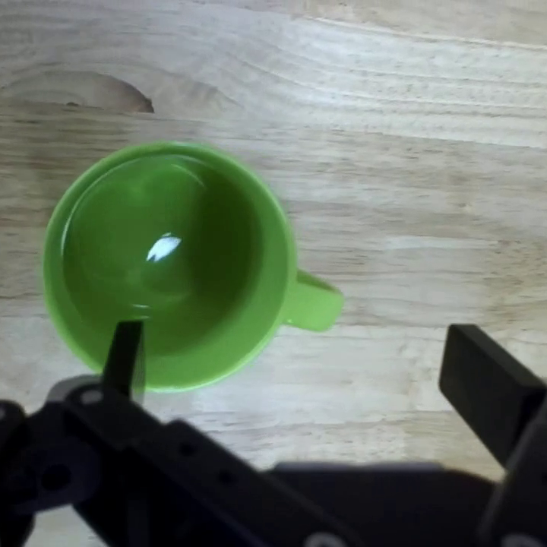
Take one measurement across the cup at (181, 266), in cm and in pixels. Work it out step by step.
Real span ~ 8.4 cm
Opposite edges: (68, 345), (277, 200)
Span in the image = sqrt((277 - 68)**2 + (345 - 200)**2) = 254 px
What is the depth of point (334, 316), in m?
0.218
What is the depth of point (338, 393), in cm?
31.3
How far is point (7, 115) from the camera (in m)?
0.254
